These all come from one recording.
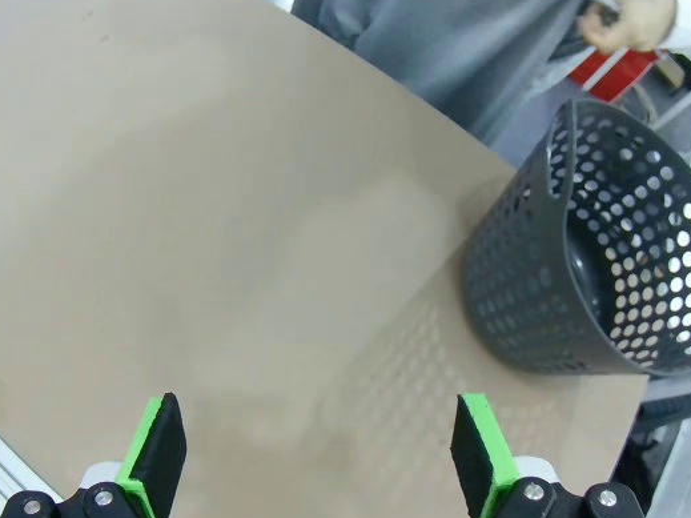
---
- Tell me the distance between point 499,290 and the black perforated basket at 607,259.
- It comes to 8.7 inches.
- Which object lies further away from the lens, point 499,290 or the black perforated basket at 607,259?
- The black perforated basket at 607,259 is the farther one.
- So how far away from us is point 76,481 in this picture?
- The depth is 14.1 inches.
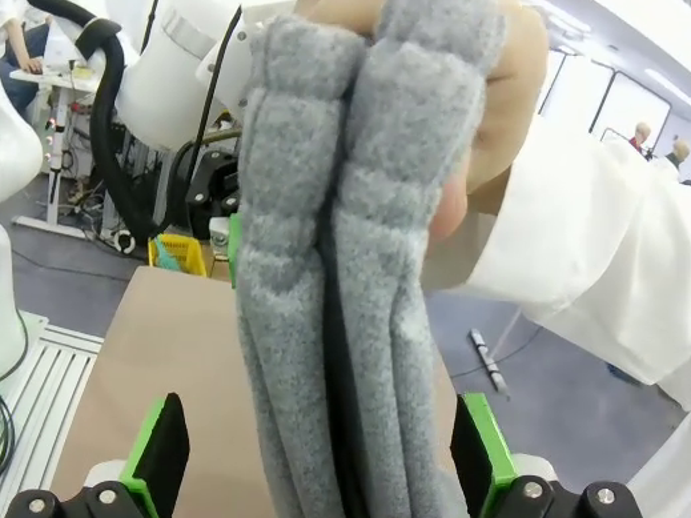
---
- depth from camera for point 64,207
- Approximately 89.3 inches.
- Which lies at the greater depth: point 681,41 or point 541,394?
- Point 681,41 is further.
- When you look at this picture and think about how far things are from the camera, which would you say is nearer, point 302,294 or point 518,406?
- Pretty sure it's point 302,294.
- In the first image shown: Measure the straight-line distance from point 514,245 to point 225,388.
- About 11.0 inches.
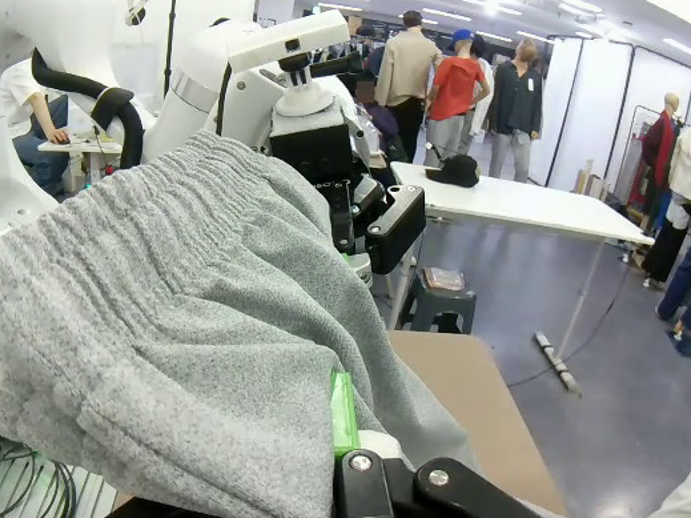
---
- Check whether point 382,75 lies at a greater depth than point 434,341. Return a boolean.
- true
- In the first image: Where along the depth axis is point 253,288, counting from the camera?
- Roughly 18.0 inches from the viewpoint.
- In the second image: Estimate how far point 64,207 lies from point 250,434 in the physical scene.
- 87.3 inches or so.
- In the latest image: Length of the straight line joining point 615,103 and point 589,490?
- 173.8 inches or so.
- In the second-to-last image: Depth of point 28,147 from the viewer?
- Estimated at 23.2 inches.
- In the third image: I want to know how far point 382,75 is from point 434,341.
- ~137.3 inches
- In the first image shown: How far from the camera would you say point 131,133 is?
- 18.9 inches or so.
